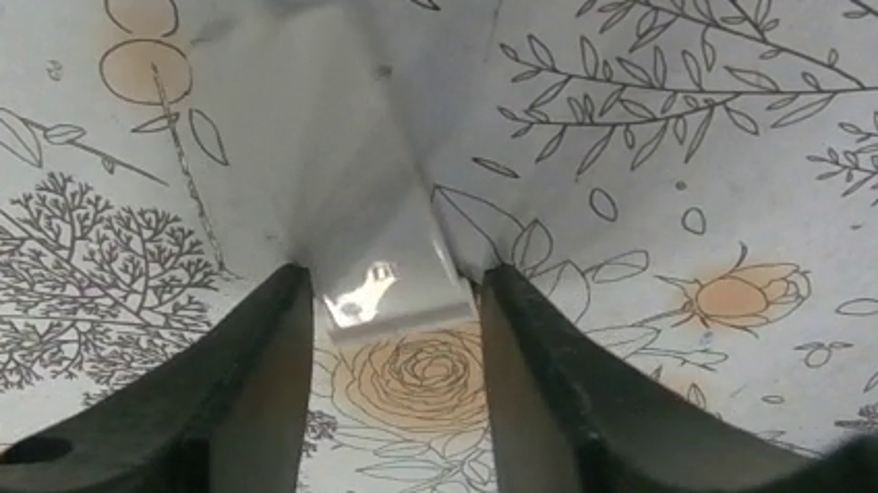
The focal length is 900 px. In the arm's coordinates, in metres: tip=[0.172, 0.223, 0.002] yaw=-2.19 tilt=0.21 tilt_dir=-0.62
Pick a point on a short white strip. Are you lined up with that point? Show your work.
Short white strip: at (344, 141)
Spot straight below the gripper: (395, 277)
Gap right in the picture ≈ -0.007 m
Gap up in the picture ≈ 0.028 m
Picture right, in the arm's axes = (cos(yaw), sin(yaw)) = (cos(-2.19), sin(-2.19)) = (-0.580, -0.814)
Picture up, in the arm's axes = (-sin(yaw), cos(yaw)) = (0.814, -0.580)
Move = gap right × picture right + gap up × picture up = -0.007 × (-0.580, -0.814) + 0.028 × (0.814, -0.580) = (0.027, -0.011) m
Target = tip + move = (0.172, 0.223) + (0.027, -0.011) = (0.199, 0.212) m
Length of the move = √(0.027² + (-0.011)²) = 0.029 m
Lined up (within 0.02 m)? 0.029 ≥ 0.02, so no
